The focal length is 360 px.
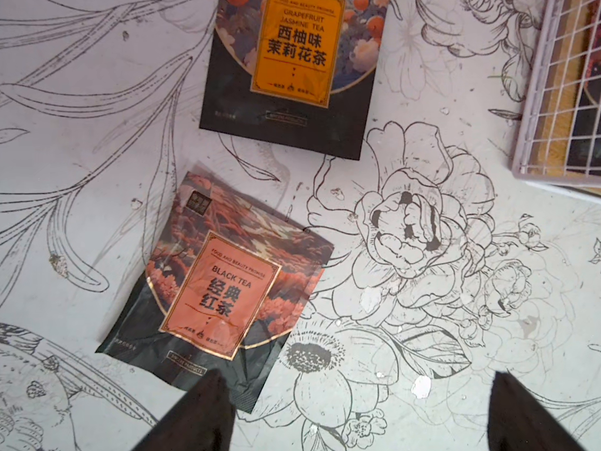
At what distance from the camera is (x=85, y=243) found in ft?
0.611

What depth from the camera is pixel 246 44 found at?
17.0cm

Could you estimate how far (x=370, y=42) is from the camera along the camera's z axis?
16.9 cm

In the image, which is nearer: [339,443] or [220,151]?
[220,151]

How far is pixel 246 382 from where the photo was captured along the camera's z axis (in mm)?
198

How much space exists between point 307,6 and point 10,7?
12.5 cm

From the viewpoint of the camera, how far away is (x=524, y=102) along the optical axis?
7.05 inches

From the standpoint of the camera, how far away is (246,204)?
18.1 centimetres

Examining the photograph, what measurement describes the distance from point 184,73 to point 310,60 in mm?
58

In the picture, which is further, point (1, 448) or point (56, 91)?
point (1, 448)

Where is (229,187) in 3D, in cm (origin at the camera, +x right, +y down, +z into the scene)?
(-3.3, -1.8, 18.4)

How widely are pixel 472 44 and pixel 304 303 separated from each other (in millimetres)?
156

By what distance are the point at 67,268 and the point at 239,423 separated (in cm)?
10.7

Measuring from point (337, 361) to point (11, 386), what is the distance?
14.7cm

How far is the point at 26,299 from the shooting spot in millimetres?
189

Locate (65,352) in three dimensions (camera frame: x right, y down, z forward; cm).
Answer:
(-10.5, 5.3, 19.4)

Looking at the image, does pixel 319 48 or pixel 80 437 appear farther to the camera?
pixel 80 437

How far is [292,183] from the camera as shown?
184mm

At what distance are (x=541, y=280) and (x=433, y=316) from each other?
6.9 centimetres

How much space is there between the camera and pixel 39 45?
17.2 centimetres

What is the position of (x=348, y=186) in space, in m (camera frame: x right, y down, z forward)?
(0.025, -0.019, 0.185)
